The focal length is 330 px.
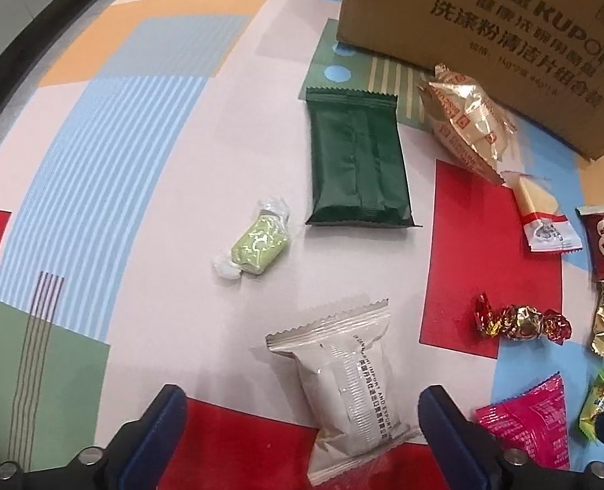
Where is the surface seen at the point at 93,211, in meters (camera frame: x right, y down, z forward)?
(-0.113, -0.023, 0.157)

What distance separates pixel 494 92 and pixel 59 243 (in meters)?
0.294

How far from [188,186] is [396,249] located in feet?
0.357

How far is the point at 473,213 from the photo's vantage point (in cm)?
16.9

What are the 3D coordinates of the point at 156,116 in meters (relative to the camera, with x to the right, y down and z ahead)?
(-0.087, -0.082, 0.180)

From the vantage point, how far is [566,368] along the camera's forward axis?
0.463 feet

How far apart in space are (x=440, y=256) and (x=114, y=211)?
170 millimetres

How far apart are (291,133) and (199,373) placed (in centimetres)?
13.1

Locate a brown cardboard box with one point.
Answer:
(497, 19)

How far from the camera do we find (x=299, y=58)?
0.202m

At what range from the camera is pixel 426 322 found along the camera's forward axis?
0.146 metres

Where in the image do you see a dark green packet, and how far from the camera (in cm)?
(358, 159), 16.3 cm

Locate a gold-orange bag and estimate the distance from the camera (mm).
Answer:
[467,121], 150 mm

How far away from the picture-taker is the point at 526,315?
13.0 centimetres

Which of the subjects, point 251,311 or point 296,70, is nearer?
point 251,311

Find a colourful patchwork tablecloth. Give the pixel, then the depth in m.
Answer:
[101, 159], 0.169 m

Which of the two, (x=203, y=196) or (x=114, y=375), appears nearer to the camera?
(x=114, y=375)

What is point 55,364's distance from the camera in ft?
0.420

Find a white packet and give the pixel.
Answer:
(342,392)

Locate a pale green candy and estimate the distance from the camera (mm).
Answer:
(258, 246), 144 mm

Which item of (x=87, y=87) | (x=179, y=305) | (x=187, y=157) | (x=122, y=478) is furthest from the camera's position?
(x=87, y=87)

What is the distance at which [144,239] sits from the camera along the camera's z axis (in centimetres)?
15.3

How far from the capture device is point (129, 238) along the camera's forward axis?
0.153m
